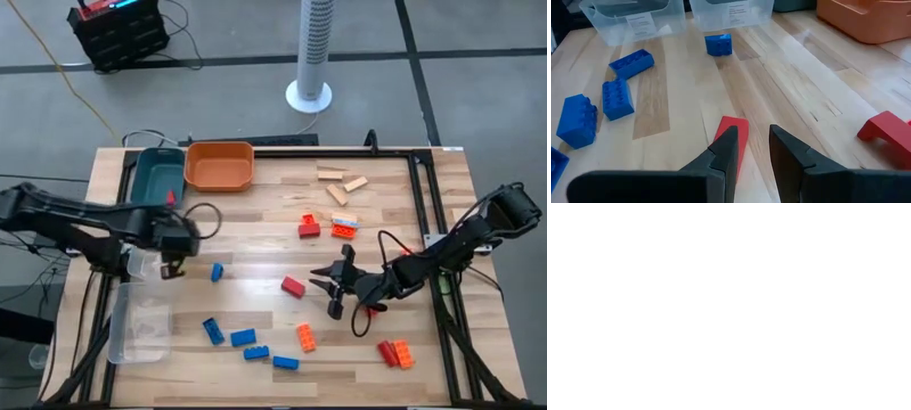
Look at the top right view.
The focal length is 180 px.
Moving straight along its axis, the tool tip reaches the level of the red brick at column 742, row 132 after 7.2 centimeters.
